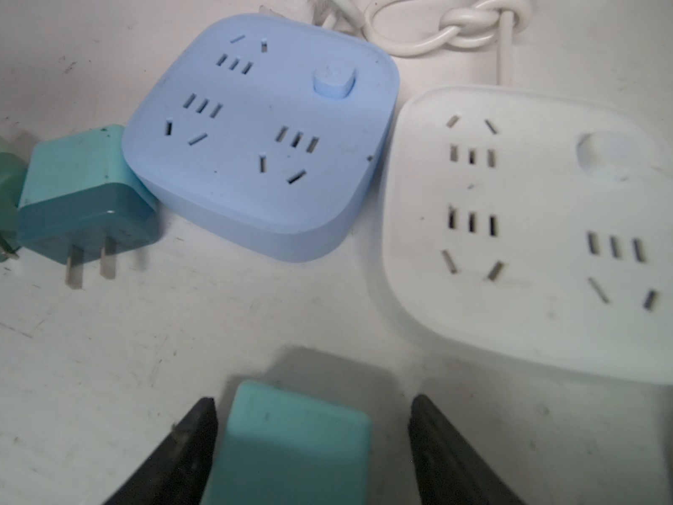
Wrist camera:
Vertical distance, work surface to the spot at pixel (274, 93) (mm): 30
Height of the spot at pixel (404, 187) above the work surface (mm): 30
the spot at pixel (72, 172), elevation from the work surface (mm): 26
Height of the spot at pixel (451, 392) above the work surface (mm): 0
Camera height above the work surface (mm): 113
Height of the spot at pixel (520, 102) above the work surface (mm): 30
